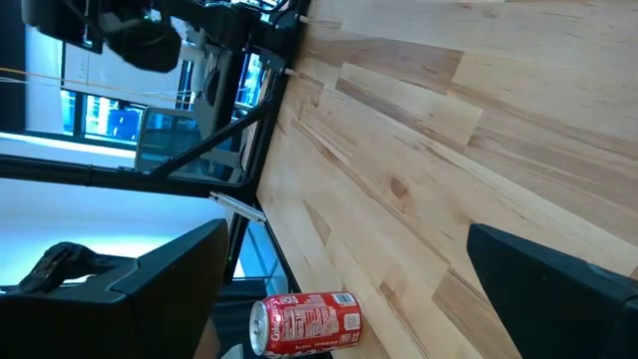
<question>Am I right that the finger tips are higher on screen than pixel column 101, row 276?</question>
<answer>Yes.</answer>
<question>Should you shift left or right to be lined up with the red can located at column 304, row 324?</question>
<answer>To center on the red can located at column 304, row 324, the arm must translate left.</answer>
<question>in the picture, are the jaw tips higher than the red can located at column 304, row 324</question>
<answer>Yes.</answer>
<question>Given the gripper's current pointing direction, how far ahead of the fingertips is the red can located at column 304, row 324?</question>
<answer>Counting only the direction the gripper points, the red can located at column 304, row 324 is ahead of the jaw tips by 0.174 m.</answer>
